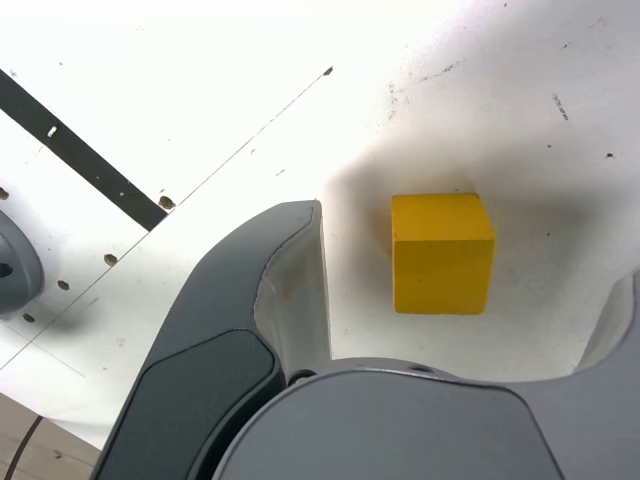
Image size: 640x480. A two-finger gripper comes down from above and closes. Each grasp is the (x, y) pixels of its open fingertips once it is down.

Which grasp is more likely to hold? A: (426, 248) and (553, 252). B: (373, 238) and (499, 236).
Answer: B

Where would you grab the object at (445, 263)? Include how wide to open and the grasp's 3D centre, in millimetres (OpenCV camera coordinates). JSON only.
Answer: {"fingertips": [[369, 240], [502, 241]], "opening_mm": 62, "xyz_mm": [57, 0, 187]}

